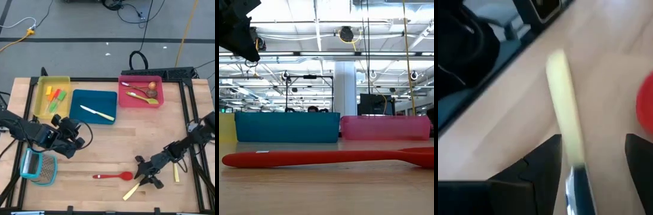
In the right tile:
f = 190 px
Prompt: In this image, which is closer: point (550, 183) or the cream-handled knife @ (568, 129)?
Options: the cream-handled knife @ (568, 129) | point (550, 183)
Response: point (550, 183)

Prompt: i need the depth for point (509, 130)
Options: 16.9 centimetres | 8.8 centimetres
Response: 16.9 centimetres

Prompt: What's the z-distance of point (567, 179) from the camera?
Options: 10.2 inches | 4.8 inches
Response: 4.8 inches

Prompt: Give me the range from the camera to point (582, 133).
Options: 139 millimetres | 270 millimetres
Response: 139 millimetres

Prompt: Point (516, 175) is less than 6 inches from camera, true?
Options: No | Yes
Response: Yes

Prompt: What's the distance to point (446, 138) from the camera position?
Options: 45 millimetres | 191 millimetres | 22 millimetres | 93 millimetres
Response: 191 millimetres

